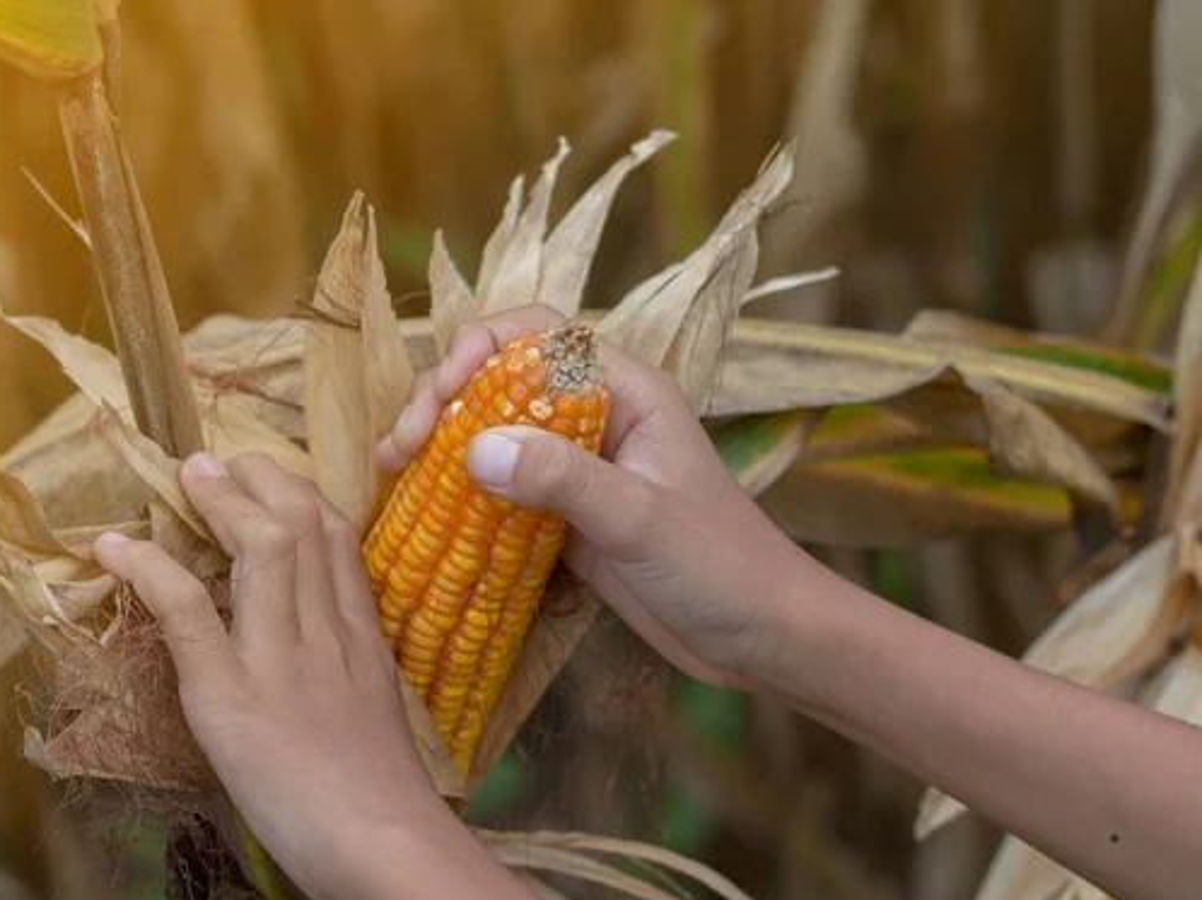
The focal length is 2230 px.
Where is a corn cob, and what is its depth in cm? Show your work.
Position in the image: (474, 534)
Edge pixels: (454, 761), (546, 331)
Apparent span = √((546 - 454)² + (761 - 331)²) = 440 px
True span ≈ 14.0 cm
Depth = focal length × true span / apparent span = 2230 × 14.0 / 440 = 71.0 cm
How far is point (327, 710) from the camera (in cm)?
67.7
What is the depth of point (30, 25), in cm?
63.1
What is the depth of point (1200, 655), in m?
0.89
